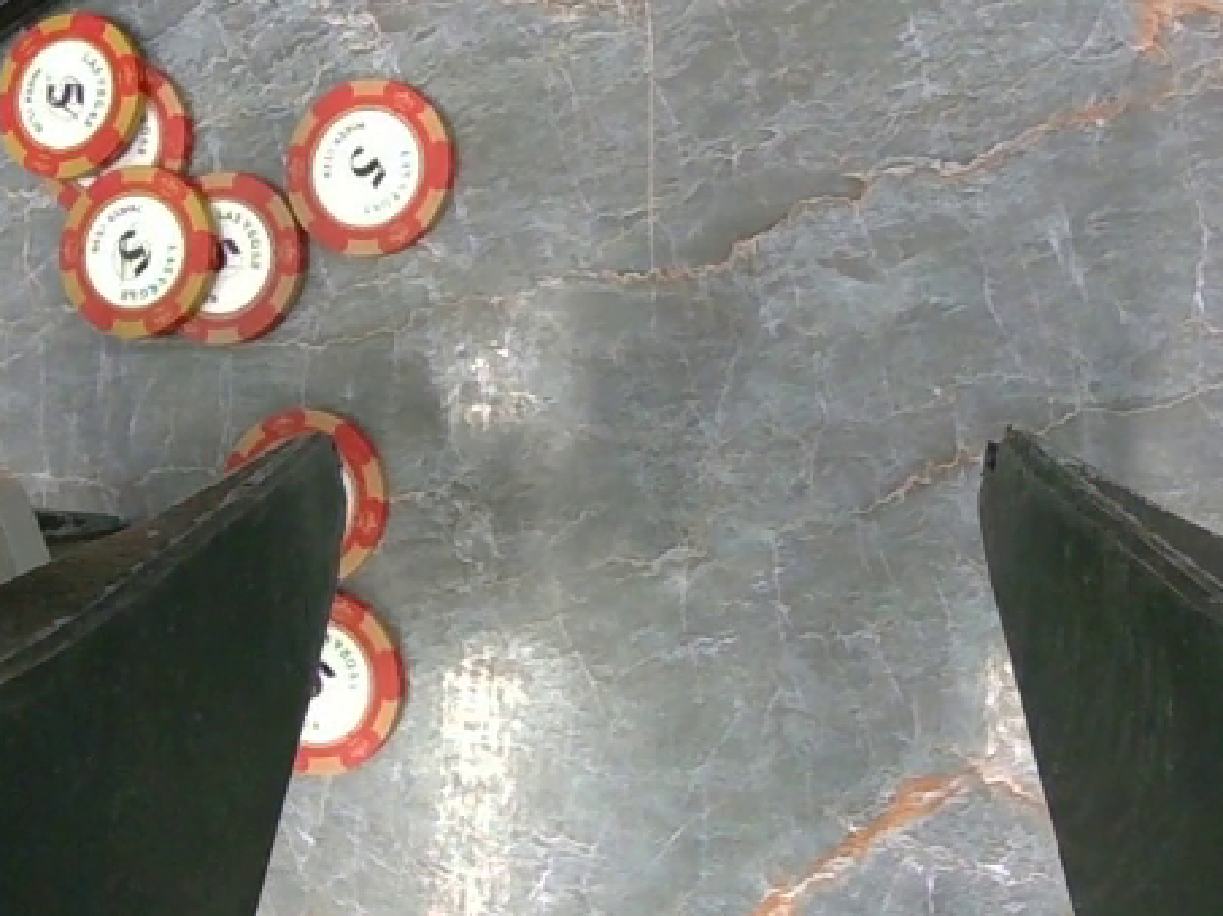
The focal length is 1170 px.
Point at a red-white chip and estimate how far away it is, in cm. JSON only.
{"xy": [355, 703], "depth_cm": 25.3}
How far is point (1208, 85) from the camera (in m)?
0.226
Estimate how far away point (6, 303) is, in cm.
28.1
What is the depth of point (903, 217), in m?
0.237
